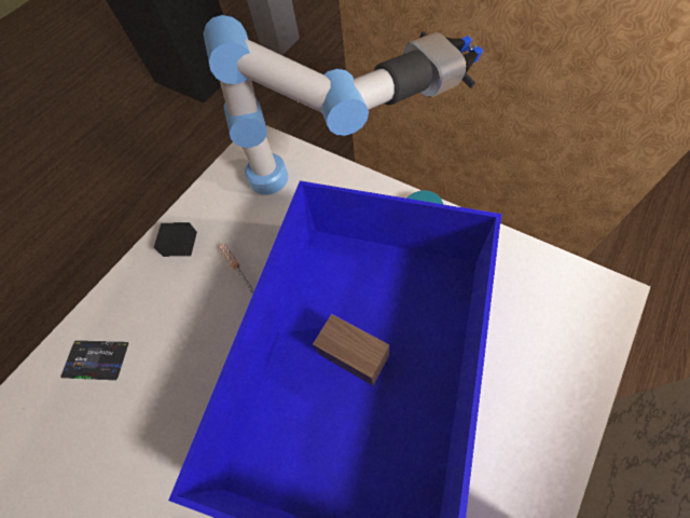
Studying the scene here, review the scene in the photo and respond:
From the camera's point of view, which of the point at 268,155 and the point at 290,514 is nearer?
the point at 290,514

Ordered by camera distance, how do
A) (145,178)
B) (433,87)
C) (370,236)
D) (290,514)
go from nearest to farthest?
(290,514) < (433,87) < (370,236) < (145,178)

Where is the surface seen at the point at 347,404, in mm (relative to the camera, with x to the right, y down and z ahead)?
(3, 184, 496)

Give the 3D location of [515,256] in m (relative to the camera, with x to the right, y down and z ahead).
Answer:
(0.251, -0.004, 0.574)

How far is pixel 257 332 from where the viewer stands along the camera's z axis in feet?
1.543

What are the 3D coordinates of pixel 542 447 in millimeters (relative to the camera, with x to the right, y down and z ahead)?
(231, 220, 456)

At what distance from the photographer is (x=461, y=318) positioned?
53.4cm

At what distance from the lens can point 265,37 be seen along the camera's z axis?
6.680 ft

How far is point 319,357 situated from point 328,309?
0.229 ft

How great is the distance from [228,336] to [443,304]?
308mm

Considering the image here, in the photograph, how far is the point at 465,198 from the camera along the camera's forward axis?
3.696ft

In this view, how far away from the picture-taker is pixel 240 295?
0.585 m

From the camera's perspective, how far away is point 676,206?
1.452 m

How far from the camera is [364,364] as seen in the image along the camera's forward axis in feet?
1.529

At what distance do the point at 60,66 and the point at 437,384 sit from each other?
9.044ft

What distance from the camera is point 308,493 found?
0.454 m

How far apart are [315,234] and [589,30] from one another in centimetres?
55.3

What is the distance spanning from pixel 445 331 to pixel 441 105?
1.980ft

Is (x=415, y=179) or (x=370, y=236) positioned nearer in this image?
(x=370, y=236)

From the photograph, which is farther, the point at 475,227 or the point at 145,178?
the point at 145,178

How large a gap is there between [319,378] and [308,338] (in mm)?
57

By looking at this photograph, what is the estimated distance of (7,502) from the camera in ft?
1.579

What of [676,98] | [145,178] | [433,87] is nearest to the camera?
[433,87]
